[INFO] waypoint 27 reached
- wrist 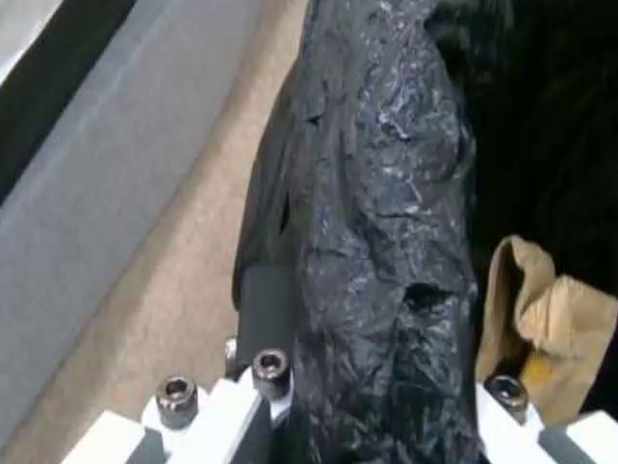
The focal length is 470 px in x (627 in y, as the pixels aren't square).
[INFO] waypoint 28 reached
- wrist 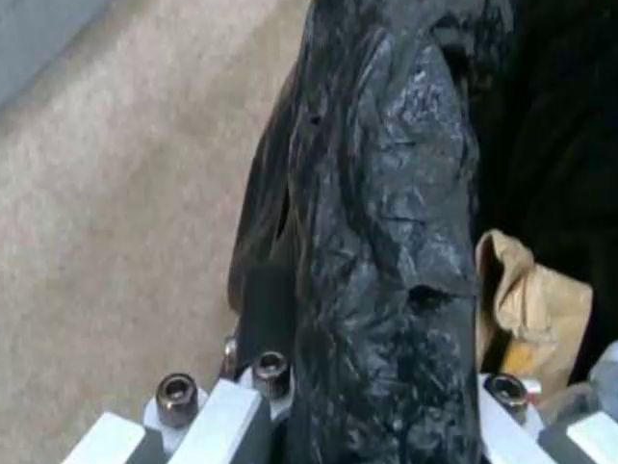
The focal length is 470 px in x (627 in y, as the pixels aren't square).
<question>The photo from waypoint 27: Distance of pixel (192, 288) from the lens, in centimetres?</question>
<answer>56.4</answer>
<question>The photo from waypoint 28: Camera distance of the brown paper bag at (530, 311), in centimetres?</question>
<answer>23.7</answer>
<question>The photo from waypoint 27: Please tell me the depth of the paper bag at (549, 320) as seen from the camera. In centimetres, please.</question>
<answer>22.2</answer>
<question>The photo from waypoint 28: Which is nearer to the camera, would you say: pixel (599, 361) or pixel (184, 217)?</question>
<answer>pixel (599, 361)</answer>
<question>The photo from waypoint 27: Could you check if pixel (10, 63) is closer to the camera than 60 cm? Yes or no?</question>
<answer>yes</answer>
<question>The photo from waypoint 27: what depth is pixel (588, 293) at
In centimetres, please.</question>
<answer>22.3</answer>
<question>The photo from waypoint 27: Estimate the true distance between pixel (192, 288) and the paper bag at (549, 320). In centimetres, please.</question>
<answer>42.4</answer>
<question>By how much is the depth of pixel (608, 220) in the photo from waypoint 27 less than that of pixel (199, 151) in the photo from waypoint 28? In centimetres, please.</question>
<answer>24.3</answer>
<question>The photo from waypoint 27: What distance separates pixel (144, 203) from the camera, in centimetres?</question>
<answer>57.3</answer>
